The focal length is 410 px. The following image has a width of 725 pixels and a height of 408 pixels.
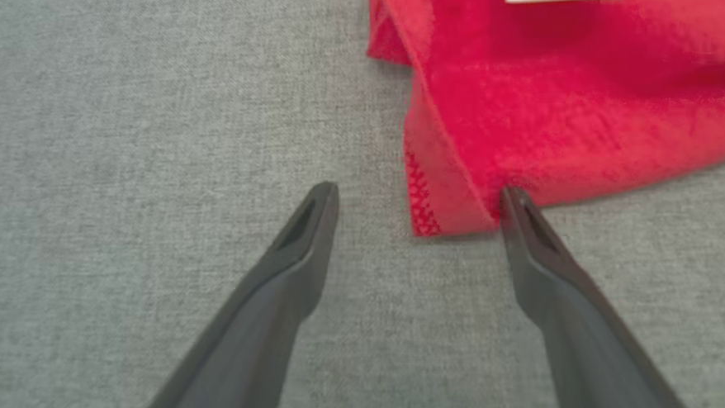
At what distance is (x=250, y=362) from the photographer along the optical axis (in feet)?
0.220

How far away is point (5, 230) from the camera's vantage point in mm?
134

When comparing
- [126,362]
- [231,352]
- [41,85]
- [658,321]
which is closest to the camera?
[231,352]

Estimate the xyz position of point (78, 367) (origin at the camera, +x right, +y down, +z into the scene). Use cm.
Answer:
(-7.7, 4.4, 11.8)

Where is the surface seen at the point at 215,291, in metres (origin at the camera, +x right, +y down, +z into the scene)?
(-0.040, 0.023, 0.116)

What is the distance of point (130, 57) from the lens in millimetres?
145

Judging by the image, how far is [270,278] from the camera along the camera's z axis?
0.077 m

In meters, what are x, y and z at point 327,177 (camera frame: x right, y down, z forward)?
(-0.010, -0.008, 0.118)

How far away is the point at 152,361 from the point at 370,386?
5.9 cm

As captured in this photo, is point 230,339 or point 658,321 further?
point 658,321

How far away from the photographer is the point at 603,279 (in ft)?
0.322

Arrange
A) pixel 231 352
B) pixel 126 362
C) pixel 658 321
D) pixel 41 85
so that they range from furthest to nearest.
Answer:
pixel 41 85, pixel 126 362, pixel 658 321, pixel 231 352

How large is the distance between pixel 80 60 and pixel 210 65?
0.053m

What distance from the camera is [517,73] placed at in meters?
0.107

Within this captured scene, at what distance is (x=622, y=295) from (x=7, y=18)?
24.4cm

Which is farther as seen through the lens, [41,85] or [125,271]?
[41,85]

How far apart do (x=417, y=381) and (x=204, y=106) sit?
0.103 m

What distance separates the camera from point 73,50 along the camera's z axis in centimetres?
15.2

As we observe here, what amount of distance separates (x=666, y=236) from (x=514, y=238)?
1.81 inches

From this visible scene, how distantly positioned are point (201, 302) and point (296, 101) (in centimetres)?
6.4

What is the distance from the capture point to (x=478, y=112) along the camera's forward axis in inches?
4.23

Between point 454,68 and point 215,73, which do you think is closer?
point 454,68

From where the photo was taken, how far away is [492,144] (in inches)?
4.11
